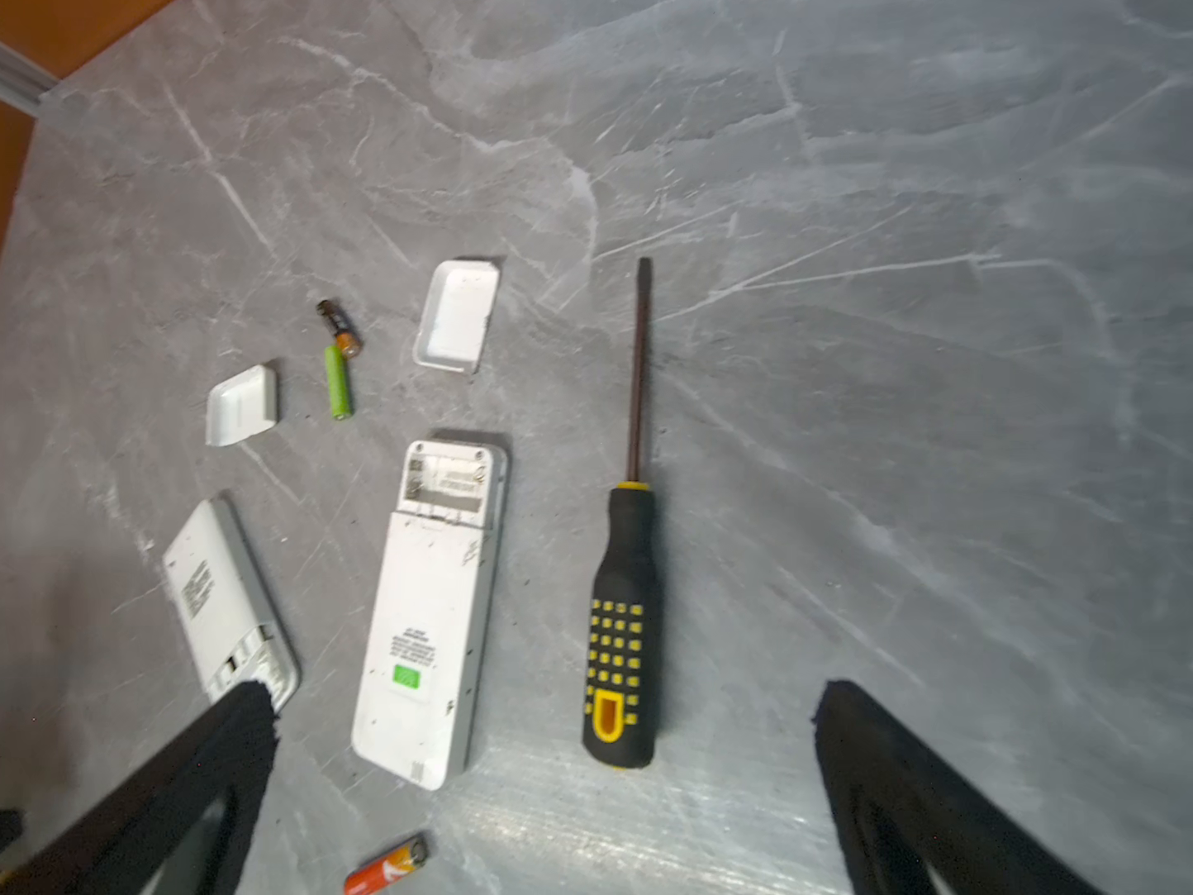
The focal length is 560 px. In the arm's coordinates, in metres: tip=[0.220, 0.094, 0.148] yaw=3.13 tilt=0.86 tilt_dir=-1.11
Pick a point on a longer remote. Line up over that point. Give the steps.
Longer remote: pixel (433, 606)
Spot straight below the gripper: (706, 625)
Gap right in the image ≈ -0.117 m
Gap up in the image ≈ 0.004 m
Image right, in the arm's axes = (cos(yaw), sin(yaw)) = (cos(3.13), sin(3.13)) = (-1.000, 0.012)
Image up, in the arm's axes = (-sin(yaw), cos(yaw)) = (-0.012, -1.000)
Move = gap right × image right + gap up × image up = -0.117 × (-1.000, 0.012) + 0.004 × (-0.012, -1.000) = (0.117, -0.005) m
Goal = tip + move = (0.220, 0.094) + (0.117, -0.005) = (0.337, 0.089) m
Length of the move = √(0.117² + (-0.005)²) = 0.117 m
Already lined up (within 0.02 m)? 0.117 ≥ 0.02, so no
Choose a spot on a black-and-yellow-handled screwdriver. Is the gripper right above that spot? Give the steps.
Black-and-yellow-handled screwdriver: pixel (625, 598)
Spot straight below the gripper: (706, 625)
Gap right in the image ≈ -0.023 m
Gap up in the image ≈ 0.010 m
Image right, in the arm's axes = (cos(yaw), sin(yaw)) = (cos(3.13), sin(3.13)) = (-1.000, 0.012)
Image up, in the arm's axes = (-sin(yaw), cos(yaw)) = (-0.012, -1.000)
Move = gap right × image right + gap up × image up = -0.023 × (-1.000, 0.012) + 0.010 × (-0.012, -1.000) = (0.023, -0.010) m
Goal = tip + move = (0.220, 0.094) + (0.023, -0.010) = (0.243, 0.084) m
Length of the move = √(0.023² + (-0.010)²) = 0.025 m
Lined up (within 0.02 m)? 0.025 ≥ 0.02, so no
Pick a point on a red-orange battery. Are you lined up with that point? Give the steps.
Red-orange battery: pixel (387, 868)
Spot straight below the gripper: (706, 625)
Gap right in the image ≈ -0.142 m
Gap up in the image ≈ -0.099 m
Image right, in the arm's axes = (cos(yaw), sin(yaw)) = (cos(3.13), sin(3.13)) = (-1.000, 0.012)
Image up, in the arm's axes = (-sin(yaw), cos(yaw)) = (-0.012, -1.000)
Move = gap right × image right + gap up × image up = -0.142 × (-1.000, 0.012) + (-0.099) × (-0.012, -1.000) = (0.143, 0.097) m
Goal = tip + move = (0.220, 0.094) + (0.143, 0.097) = (0.363, 0.191) m
Length of the move = √(0.143² + 0.097²) = 0.173 m
Lined up (within 0.02 m)? 0.173 ≥ 0.02, so no
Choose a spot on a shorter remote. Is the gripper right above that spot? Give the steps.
Shorter remote: pixel (222, 590)
Spot straight below the gripper: (706, 625)
Gap right in the image ≈ -0.267 m
Gap up in the image ≈ 0.007 m
Image right, in the arm's axes = (cos(yaw), sin(yaw)) = (cos(3.13), sin(3.13)) = (-1.000, 0.012)
Image up, in the arm's axes = (-sin(yaw), cos(yaw)) = (-0.012, -1.000)
Move = gap right × image right + gap up × image up = -0.267 × (-1.000, 0.012) + 0.007 × (-0.012, -1.000) = (0.267, -0.010) m
Goal = tip + move = (0.220, 0.094) + (0.267, -0.010) = (0.487, 0.084) m
Length of the move = √(0.267² + (-0.010)²) = 0.267 m
Lined up (within 0.02 m)? 0.267 ≥ 0.02, so no
